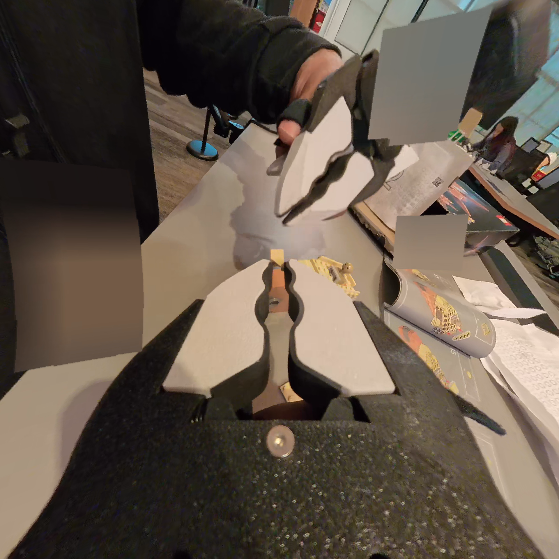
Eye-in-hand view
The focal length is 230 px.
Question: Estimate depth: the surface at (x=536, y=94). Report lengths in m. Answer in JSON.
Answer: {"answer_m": 4.881}

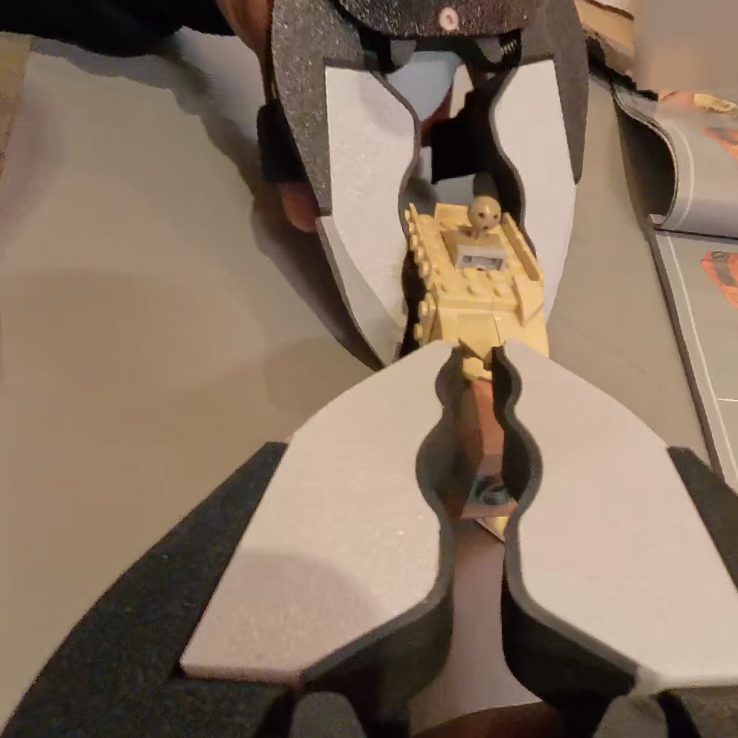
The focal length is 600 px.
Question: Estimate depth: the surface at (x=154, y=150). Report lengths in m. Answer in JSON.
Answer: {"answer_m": 0.270}

